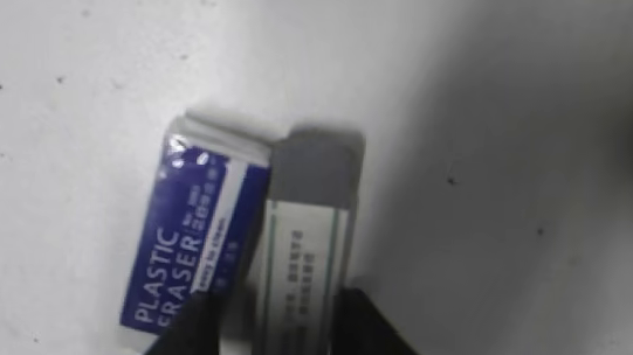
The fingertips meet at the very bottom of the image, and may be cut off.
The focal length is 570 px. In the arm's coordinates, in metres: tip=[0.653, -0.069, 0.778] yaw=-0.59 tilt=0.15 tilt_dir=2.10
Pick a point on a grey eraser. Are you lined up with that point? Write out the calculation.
Grey eraser: at (301, 282)
Where the gripper would land: (276, 338)
Error right in the image ~ 0.007 m
Error up in the image ~ 0.019 m
Image right, in the arm's axes = (cos(yaw), sin(yaw)) = (cos(-0.59), sin(-0.59)) = (0.831, -0.556)
Image up, in the arm's axes = (-sin(yaw), cos(yaw)) = (0.556, 0.831)
Move = error right * image right + error up * image up = 0.007 * (0.831, -0.556) + 0.019 * (0.556, 0.831) = (0.016, 0.012) m
New position = tip + move = (0.653, -0.069) + (0.016, 0.012) = (0.669, -0.057) m
Length of the move = sqrt(0.016**2 + 0.012**2) = 0.02000 m
Lined up (within 0.02 m)? 0.02000 >= 0.02, so no
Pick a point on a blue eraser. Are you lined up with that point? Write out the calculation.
Blue eraser: at (193, 246)
Where the gripper would land: (276, 338)
Error right in the image ~ -0.015 m
Error up in the image ~ 0.024 m
Image right, in the arm's axes = (cos(yaw), sin(yaw)) = (cos(-0.59), sin(-0.59)) = (0.831, -0.556)
Image up, in the arm's axes = (-sin(yaw), cos(yaw)) = (0.556, 0.831)
Move = error right * image right + error up * image up = -0.015 * (0.831, -0.556) + 0.024 * (0.556, 0.831) = (0.001, 0.028) m
New position = tip + move = (0.653, -0.069) + (0.001, 0.028) = (0.654, -0.041) m
Length of the move = sqrt(0.001**2 + 0.028**2) = 0.028 m
Lined up (within 0.02 m)? 0.028 >= 0.02, so no
